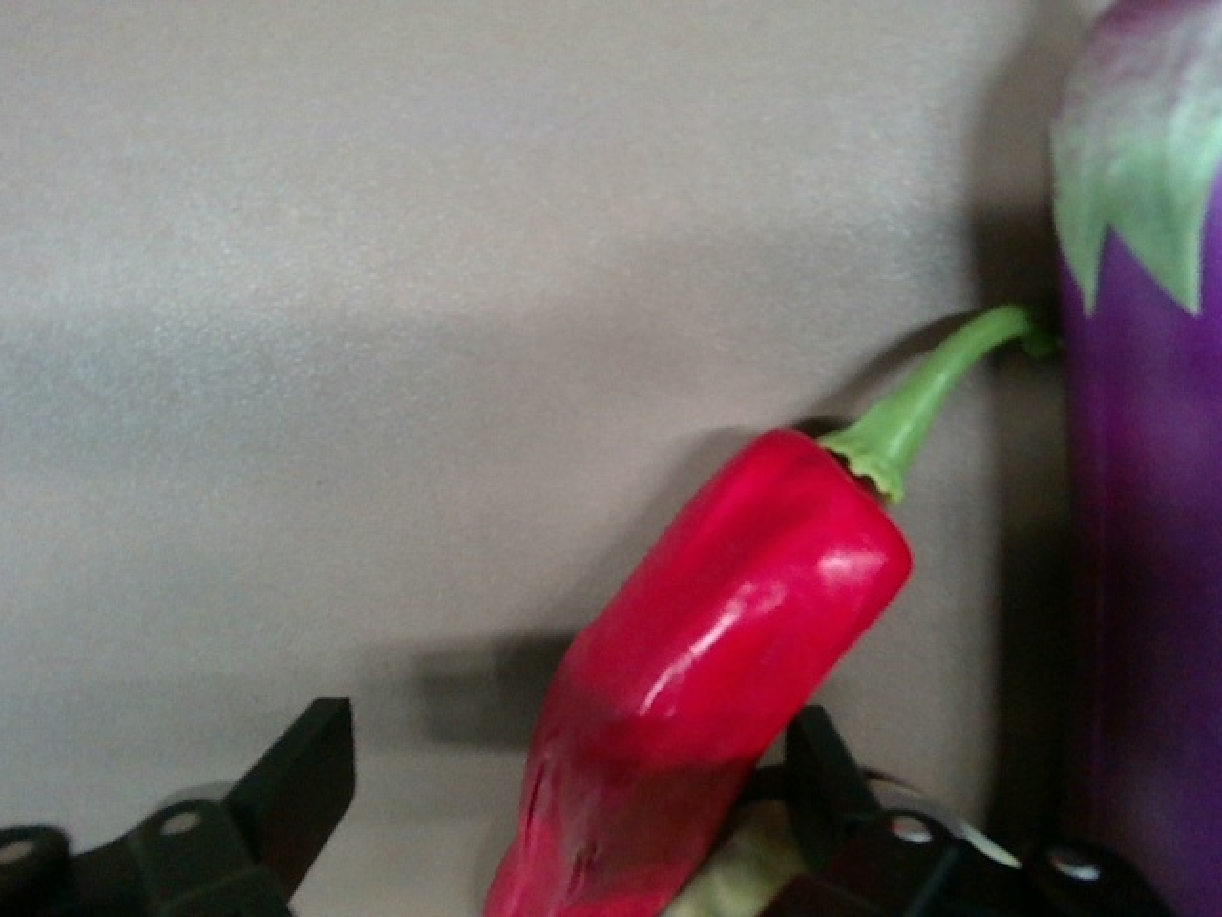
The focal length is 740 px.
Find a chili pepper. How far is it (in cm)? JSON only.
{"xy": [783, 558], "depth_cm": 11.2}
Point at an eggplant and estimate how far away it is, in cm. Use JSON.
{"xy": [1138, 119], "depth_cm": 9.9}
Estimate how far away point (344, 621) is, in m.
0.157
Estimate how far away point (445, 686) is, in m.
0.159
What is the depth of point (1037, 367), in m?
0.138
